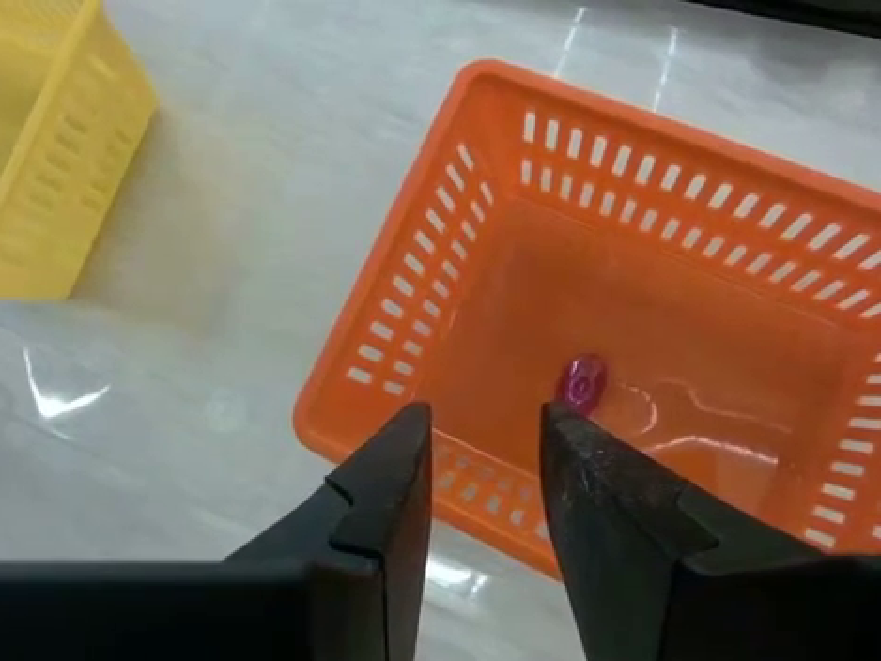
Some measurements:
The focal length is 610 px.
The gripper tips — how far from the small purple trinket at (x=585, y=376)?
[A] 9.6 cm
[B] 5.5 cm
[A]
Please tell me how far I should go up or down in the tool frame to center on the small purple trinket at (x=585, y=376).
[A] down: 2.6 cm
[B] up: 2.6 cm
[A]
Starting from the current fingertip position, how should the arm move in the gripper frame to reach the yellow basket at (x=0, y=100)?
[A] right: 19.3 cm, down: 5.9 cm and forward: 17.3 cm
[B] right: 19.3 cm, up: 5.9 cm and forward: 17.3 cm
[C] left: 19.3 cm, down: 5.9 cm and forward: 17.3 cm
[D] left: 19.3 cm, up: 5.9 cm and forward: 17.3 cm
[D]
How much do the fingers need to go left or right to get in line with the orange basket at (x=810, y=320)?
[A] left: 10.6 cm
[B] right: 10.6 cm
[B]
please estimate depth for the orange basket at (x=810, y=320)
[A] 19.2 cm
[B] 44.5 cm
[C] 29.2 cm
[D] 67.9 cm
[A]
